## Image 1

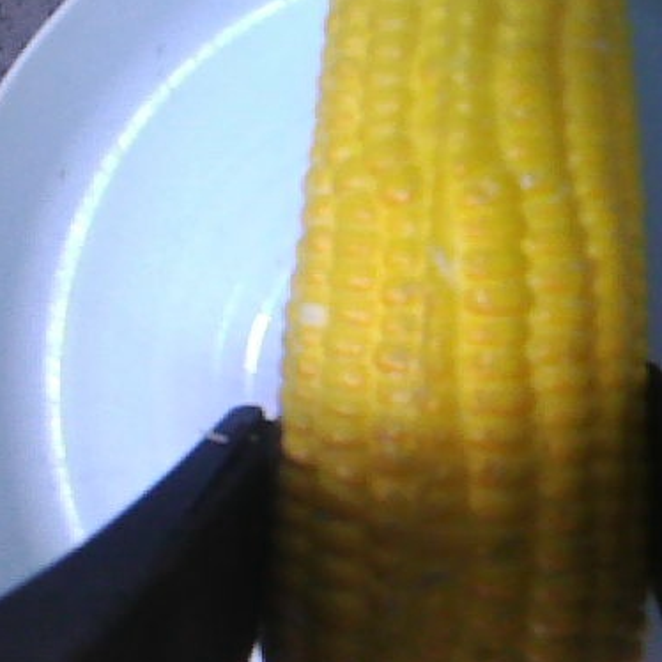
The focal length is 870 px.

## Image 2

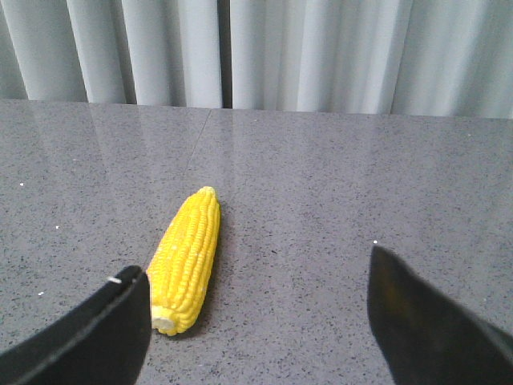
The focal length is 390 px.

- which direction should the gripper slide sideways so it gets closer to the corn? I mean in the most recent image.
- Left
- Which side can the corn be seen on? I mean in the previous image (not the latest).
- Right
